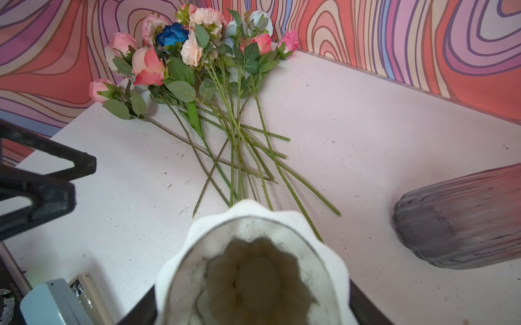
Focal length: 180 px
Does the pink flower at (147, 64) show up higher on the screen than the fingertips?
Yes.
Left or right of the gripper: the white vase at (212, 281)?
Left.
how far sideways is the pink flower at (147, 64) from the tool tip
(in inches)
8 inches to the left.
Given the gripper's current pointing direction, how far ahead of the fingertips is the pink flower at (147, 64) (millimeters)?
355 millimeters.
